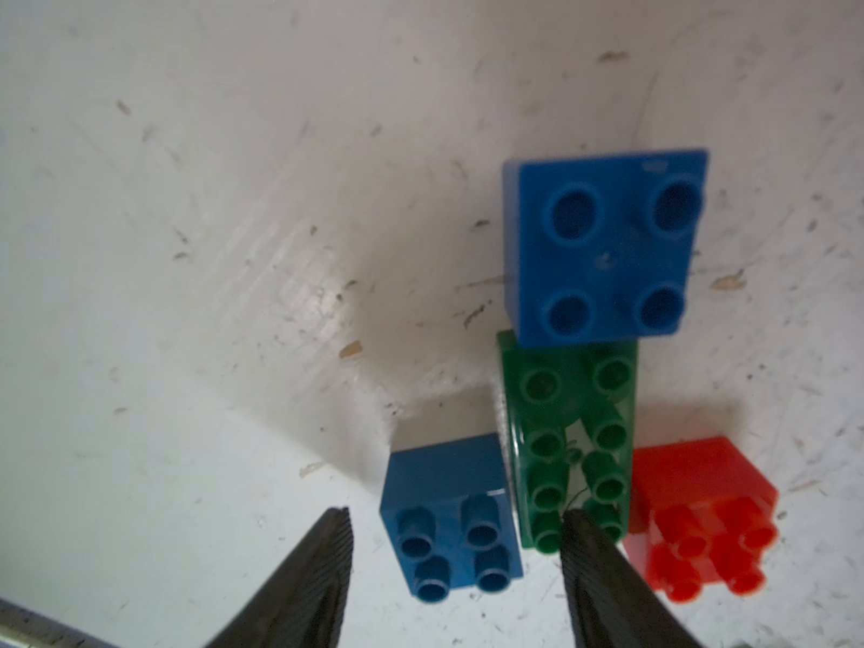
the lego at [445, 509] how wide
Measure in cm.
About 3 centimeters

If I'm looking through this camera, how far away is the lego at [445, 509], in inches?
About 3 inches

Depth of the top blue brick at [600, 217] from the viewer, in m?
About 0.06 meters

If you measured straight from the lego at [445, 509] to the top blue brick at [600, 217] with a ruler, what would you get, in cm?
About 7 centimeters

